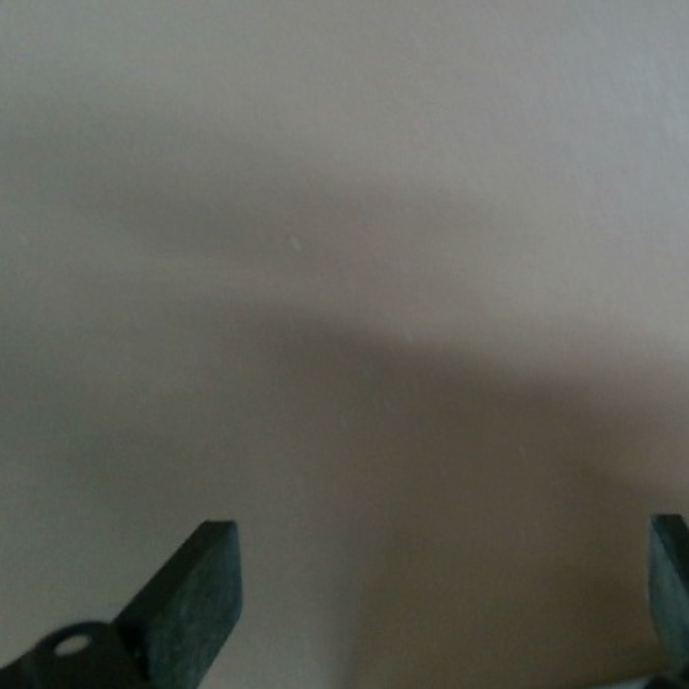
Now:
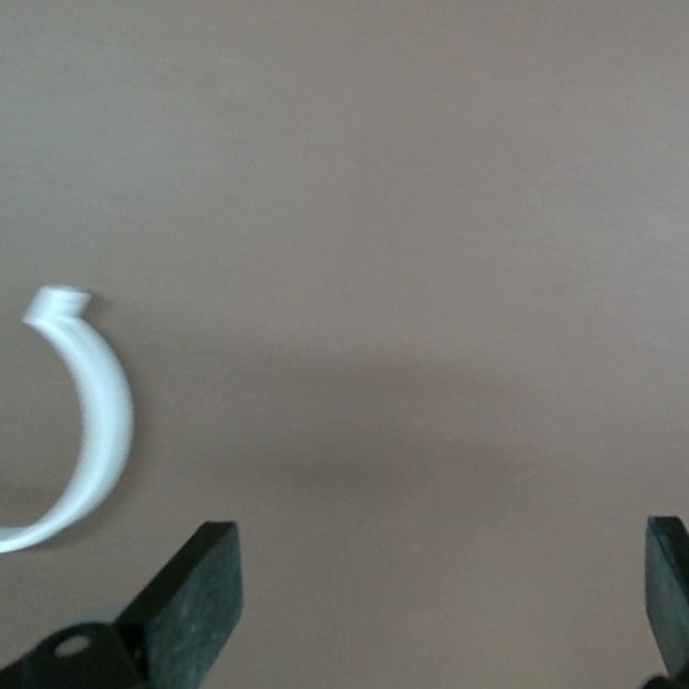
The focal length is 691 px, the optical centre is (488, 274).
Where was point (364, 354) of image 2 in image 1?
[70, 19]
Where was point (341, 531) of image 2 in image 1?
[19, 277]
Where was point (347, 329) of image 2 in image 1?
out of view
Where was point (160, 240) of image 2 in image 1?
out of view
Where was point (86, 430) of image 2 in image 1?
out of view
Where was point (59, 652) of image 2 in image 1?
on the gripper
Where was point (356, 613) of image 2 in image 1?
[33, 390]
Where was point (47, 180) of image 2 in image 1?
out of view
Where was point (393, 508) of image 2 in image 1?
[97, 257]
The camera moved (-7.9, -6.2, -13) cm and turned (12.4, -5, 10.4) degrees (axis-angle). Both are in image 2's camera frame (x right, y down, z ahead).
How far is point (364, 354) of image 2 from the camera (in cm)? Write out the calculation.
Same point in image 1: (70, 19)
Lens distortion: small
Corrected for the turn = (70, 19) rotated by (-12.4, 5, -10.4) degrees = (141, 252)
Disparity in x = 141 − 364 = -223 px
Pixels from centre = 141 − 488 = -347 px
Depth = (focal length × move right − pixels from centre × move ahead) ÷ disparity = (691 × (-7.9) − (-347) × (-13)) ÷ (-223) = (-5458.9 − 4511) ÷ (-223) = -9969.9 ÷ (-223) = 44.7 cm
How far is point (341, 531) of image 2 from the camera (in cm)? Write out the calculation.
Same point in image 1: (19, 277)
Lens distortion: small
Corrected for the turn = (19, 277) rotated by (-12.4, 5, -10.4) degrees = (108, 503)
Disparity in x = 108 − 341 = -233 px
Pixels from centre = 108 − 488 = -380 px
Depth = (focal length × move right − pixels from centre × move ahead) ÷ disparity = (691 × (-7.9) − (-380) × (-13)) ÷ (-233) = (-5458.9 − 4940) ÷ (-233) = -10398.9 ÷ (-233) = 44.6 cm
